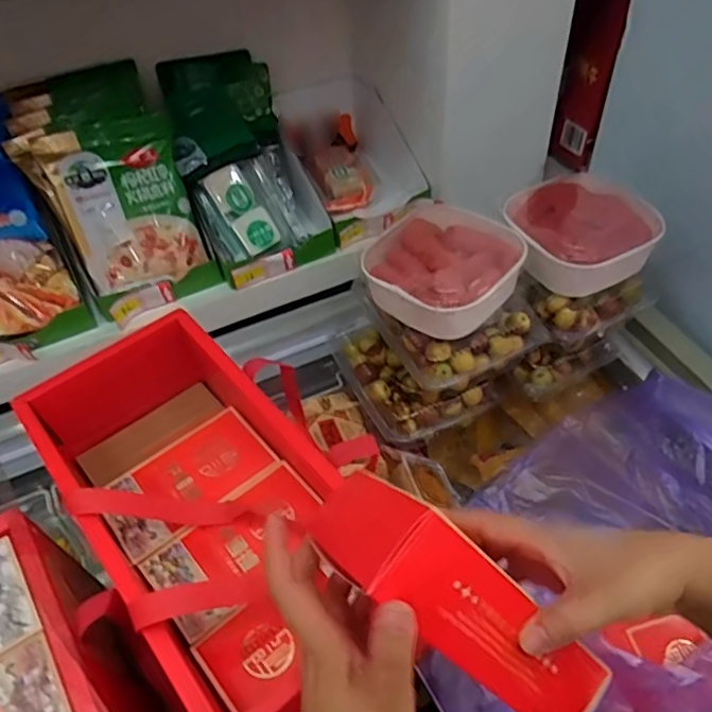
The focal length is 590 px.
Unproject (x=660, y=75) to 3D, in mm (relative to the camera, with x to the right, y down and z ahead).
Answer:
(418, -379, 833)

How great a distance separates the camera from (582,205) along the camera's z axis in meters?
0.73

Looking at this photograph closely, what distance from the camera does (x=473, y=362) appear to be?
0.69 metres

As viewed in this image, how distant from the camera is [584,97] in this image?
0.96 m

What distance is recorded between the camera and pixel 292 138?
3.381ft

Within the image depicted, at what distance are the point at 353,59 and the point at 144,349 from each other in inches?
25.04

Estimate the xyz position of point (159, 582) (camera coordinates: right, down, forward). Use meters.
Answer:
(-0.173, 0.201, 0.516)

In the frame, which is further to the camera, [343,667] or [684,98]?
[684,98]

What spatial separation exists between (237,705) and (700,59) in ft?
2.97

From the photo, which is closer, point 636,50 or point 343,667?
point 343,667

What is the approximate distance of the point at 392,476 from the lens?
2.314ft

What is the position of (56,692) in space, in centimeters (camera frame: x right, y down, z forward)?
(-21.5, 24.3, 41.6)

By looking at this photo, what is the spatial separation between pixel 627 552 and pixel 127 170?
2.533ft

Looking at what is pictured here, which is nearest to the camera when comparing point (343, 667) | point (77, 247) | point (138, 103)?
point (343, 667)

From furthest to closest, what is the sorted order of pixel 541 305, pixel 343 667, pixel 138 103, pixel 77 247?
pixel 138 103
pixel 77 247
pixel 541 305
pixel 343 667

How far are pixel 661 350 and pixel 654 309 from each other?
6.1cm

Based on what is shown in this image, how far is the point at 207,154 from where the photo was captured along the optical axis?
0.91m

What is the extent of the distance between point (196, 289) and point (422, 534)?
685 mm

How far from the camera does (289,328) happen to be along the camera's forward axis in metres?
0.88

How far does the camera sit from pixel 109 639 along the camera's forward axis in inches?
21.78

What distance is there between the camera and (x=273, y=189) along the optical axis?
92.8 cm

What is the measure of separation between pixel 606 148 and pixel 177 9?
26.15 inches

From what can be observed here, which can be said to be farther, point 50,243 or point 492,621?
point 50,243
